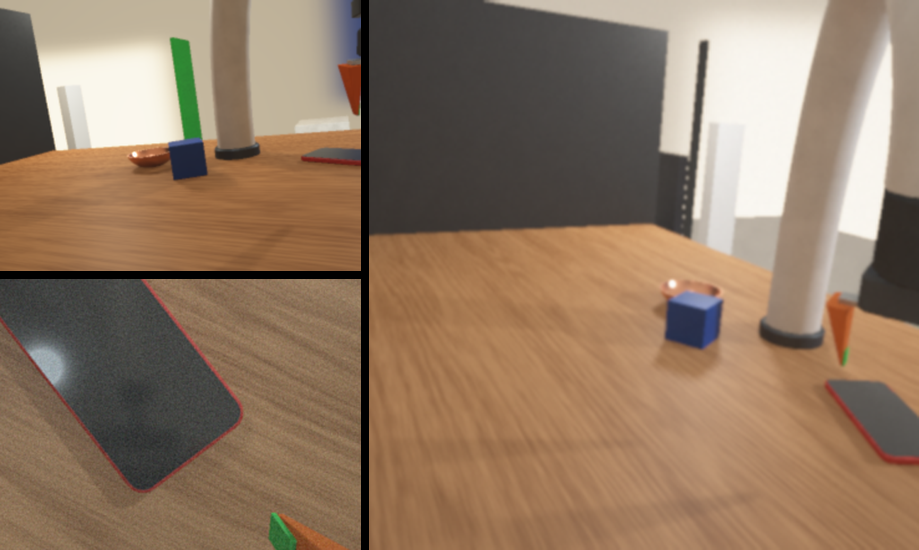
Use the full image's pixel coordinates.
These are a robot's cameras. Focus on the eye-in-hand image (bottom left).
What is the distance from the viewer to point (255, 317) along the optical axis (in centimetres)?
20.6

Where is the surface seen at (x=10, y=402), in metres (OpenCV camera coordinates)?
(-0.094, -0.006, 0.191)

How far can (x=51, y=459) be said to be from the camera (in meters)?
0.196

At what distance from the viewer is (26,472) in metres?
0.194

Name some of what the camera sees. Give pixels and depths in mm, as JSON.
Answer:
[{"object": "phone", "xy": [106, 344], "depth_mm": 188}]

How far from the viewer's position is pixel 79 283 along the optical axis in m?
0.185

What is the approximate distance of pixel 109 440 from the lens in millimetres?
191

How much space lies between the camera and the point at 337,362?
0.212 metres

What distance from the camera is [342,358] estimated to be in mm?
213

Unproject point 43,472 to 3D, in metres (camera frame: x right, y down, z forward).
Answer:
(-0.076, 0.032, 0.196)

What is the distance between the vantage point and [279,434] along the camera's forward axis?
211mm
